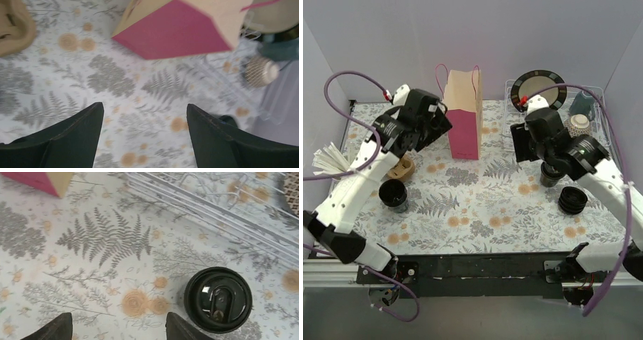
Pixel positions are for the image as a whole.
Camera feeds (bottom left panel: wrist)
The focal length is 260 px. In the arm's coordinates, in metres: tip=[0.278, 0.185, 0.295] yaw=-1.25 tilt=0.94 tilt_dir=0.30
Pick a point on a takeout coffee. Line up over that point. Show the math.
Takeout coffee: pixel (217, 300)
Where the gripper would land: (113, 308)
Error right in the image ≈ 0.132 m
Error up in the image ≈ 0.013 m
Image right, in the arm's axes = (cos(yaw), sin(yaw)) = (cos(-1.25), sin(-1.25)) = (0.315, -0.949)
Image up, in the arm's axes = (-sin(yaw), cos(yaw)) = (0.949, 0.315)
Move = error right × image right + error up × image up = 0.132 × (0.315, -0.949) + 0.013 × (0.949, 0.315) = (0.054, -0.121) m
Target = tip + move = (0.278, 0.185) + (0.054, -0.121) = (0.332, 0.064) m
Length of the move = √(0.054² + (-0.121)²) = 0.133 m
Already lined up (within 0.02 m)? 0.133 ≥ 0.02, so no
